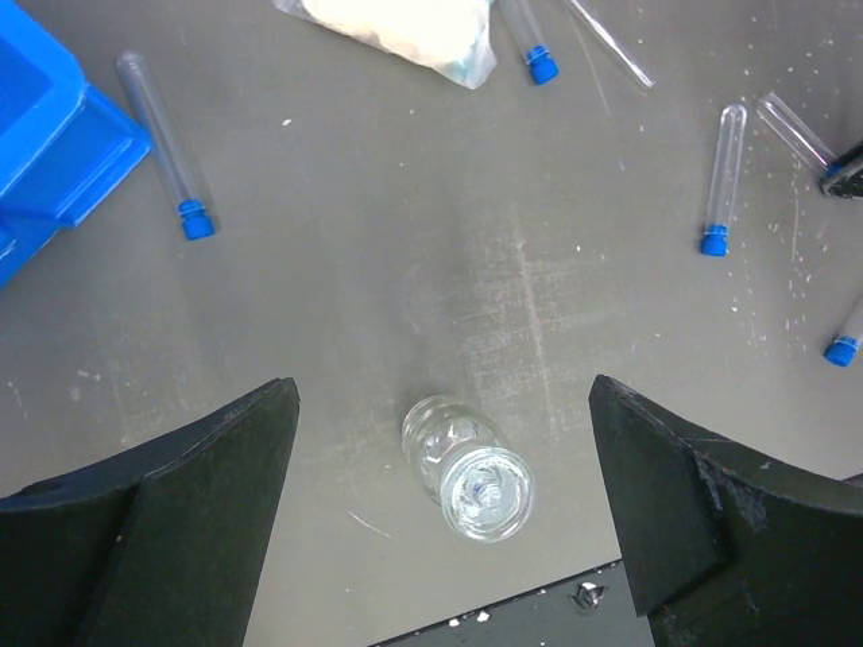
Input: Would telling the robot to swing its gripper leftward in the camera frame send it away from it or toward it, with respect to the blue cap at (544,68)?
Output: away from it
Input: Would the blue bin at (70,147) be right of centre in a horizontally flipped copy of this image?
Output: yes
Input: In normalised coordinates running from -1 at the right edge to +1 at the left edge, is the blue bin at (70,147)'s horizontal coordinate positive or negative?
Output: positive
